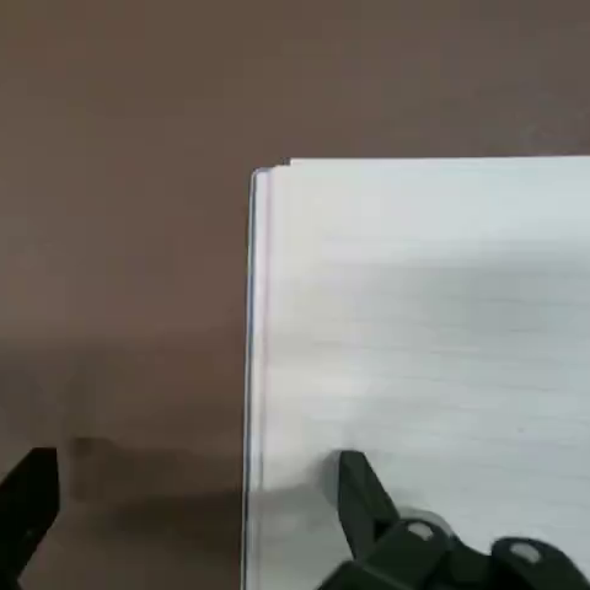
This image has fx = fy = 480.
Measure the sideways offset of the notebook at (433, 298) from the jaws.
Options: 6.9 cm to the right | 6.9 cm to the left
6.9 cm to the right

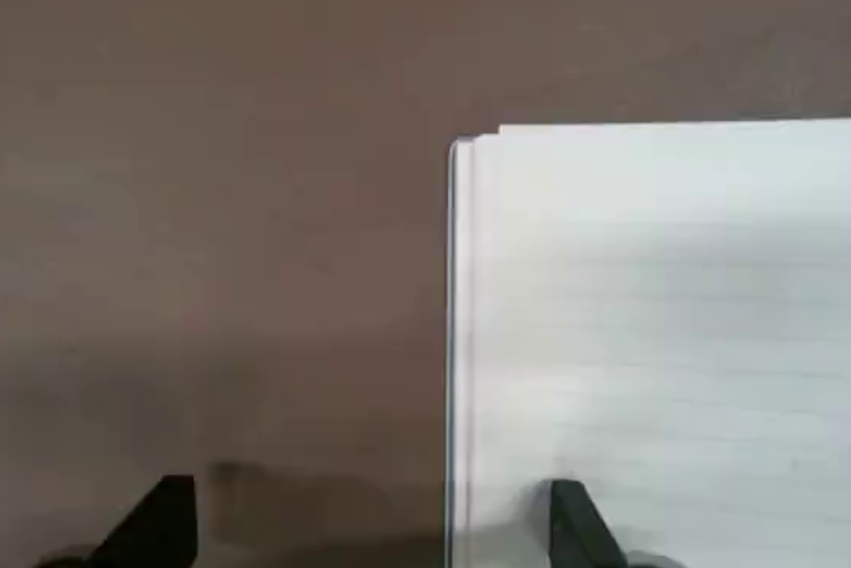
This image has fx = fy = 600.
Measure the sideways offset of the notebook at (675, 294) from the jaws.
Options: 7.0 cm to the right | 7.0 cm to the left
7.0 cm to the right

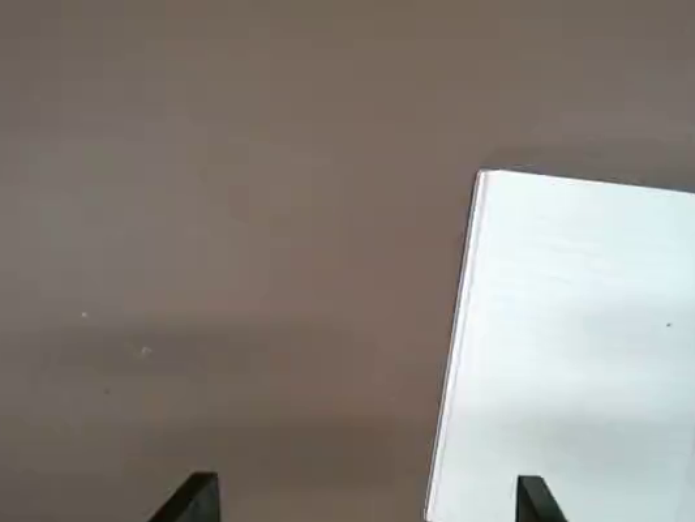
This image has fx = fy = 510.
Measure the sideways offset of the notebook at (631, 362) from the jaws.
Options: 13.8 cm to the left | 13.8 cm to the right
13.8 cm to the right

